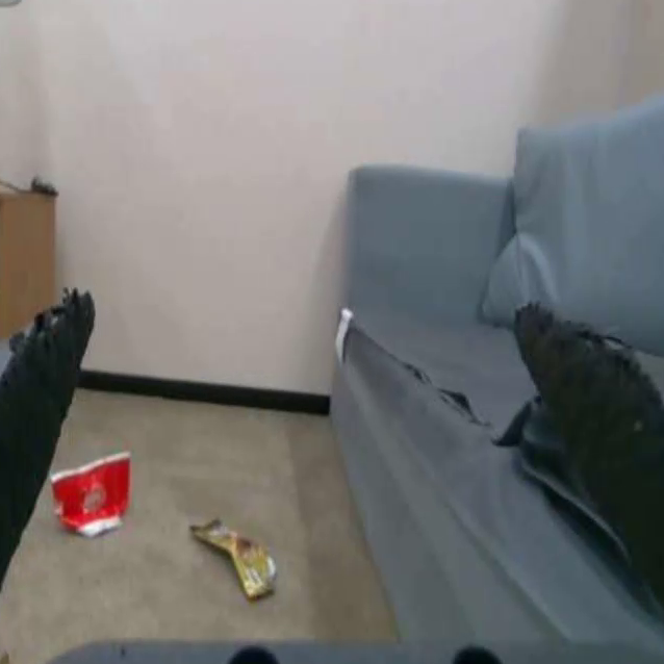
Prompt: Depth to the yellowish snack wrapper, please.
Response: 0.883 m.

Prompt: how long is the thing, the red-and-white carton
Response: 0.144 m.

